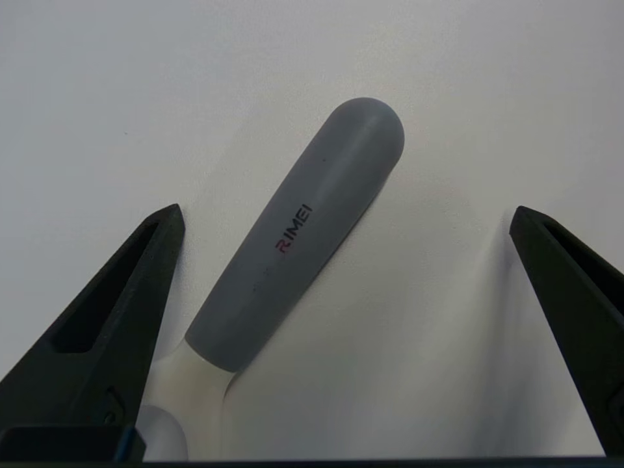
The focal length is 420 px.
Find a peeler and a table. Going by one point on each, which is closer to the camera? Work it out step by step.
Peeler: at (296, 241), depth ≈ 11.4 cm
Table: at (484, 97), depth ≈ 14.7 cm
Depths: 11.4 < 14.7
Closer: peeler
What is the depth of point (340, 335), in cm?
13.2
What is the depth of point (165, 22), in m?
0.144
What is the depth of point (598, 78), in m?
0.151
